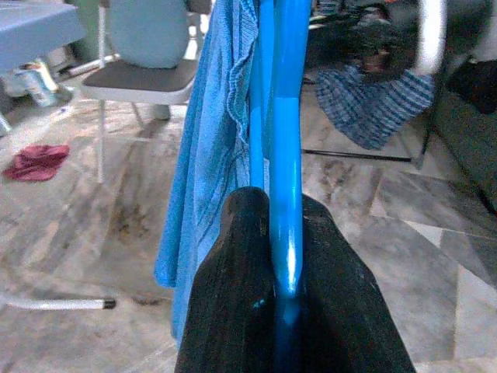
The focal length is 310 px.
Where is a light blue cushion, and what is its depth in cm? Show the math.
Pixel: (149, 29)
Edges: (110, 34), (188, 34)
Apparent size = 188 - 110 = 78 px
Real size ≈ 26.2 cm
Distance from the camera = focal length × real size / apparent size = 310 × 26.2 / 78 = 104.1 cm
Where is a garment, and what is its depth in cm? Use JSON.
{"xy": [36, 163], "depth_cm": 116.8}
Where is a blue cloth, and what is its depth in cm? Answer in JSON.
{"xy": [213, 158], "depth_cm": 15.8}
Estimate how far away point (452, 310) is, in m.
0.878
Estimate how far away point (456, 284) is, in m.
0.938
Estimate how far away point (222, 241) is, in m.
0.071
